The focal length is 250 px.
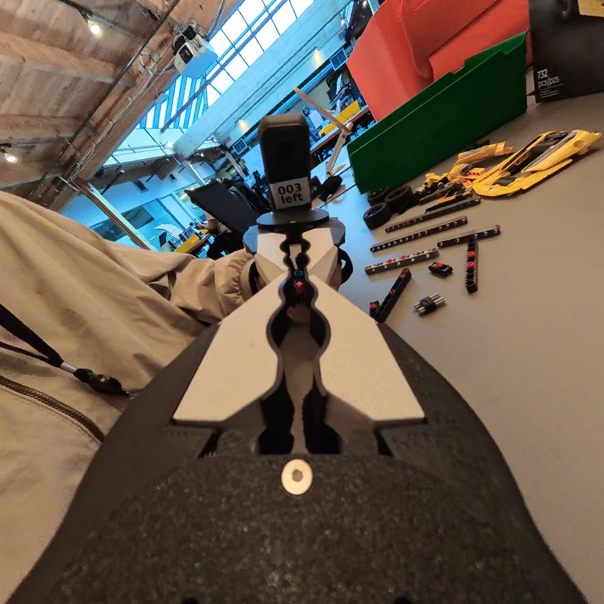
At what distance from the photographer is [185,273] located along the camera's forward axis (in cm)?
39.9

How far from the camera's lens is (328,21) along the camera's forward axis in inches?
195.69

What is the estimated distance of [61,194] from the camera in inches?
195.55

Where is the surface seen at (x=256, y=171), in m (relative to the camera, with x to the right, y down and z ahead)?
(-0.845, -2.406, 4.676)

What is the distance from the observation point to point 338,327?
0.094 m

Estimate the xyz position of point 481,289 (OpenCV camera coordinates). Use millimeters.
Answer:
(146, -10, 207)

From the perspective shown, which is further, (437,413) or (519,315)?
(519,315)

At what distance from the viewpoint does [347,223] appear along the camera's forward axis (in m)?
0.521

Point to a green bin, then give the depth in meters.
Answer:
(441, 131), 0.434 meters

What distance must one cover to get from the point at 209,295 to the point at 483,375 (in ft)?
1.113

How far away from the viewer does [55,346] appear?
0.871 ft

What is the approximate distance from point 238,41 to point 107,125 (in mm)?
3057

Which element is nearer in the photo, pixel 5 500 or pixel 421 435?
pixel 421 435

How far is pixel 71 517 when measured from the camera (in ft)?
0.156

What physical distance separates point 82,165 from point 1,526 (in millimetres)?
6351

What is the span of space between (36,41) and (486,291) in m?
5.250

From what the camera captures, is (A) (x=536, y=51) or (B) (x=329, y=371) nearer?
(B) (x=329, y=371)

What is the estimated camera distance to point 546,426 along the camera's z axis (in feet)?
0.407
